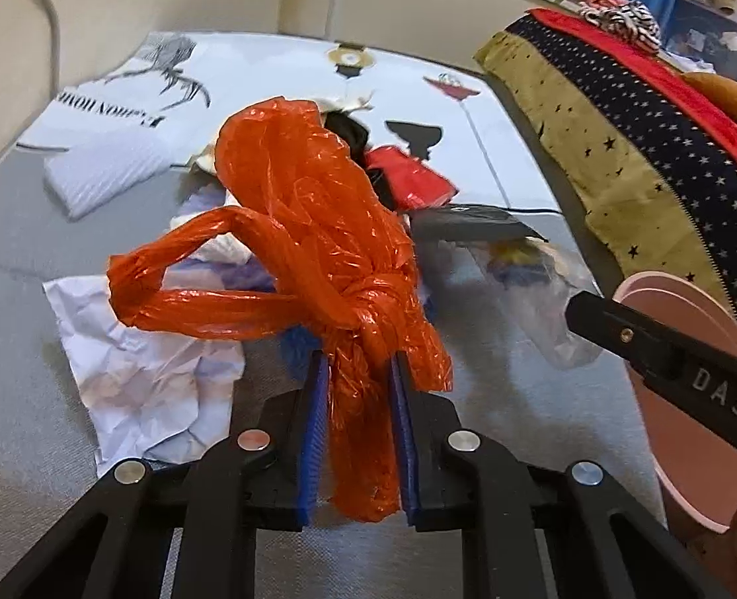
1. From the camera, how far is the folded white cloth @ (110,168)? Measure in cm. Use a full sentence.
Along the camera's viewing axis, the folded white cloth @ (110,168) is 22.4 cm out.
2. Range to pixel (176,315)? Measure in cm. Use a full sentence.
The z-distance from the camera to pixel (176,315) is 9.5 cm.
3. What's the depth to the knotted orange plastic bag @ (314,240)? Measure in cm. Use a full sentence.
The camera is separated from the knotted orange plastic bag @ (314,240) by 11.2 cm.
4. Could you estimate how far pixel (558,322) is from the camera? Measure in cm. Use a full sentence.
In camera coordinates, pixel (558,322) has a depth of 17.2 cm.
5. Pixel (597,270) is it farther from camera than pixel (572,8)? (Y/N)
N
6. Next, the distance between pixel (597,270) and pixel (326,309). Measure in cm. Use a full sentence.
Measured point to point, pixel (597,270) and pixel (326,309) are 57.1 cm apart.
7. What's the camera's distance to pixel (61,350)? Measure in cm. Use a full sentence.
From the lens, pixel (61,350) is about 15.6 cm away.
